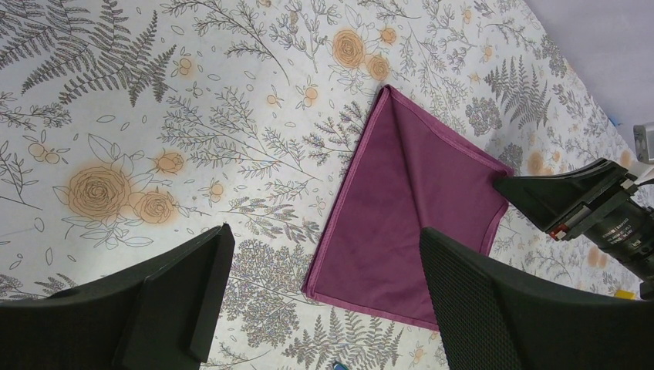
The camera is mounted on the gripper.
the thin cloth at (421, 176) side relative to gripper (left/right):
Right
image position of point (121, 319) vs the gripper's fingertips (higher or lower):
Lower
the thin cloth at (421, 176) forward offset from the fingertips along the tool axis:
7.4 inches
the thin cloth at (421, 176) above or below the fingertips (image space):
Above
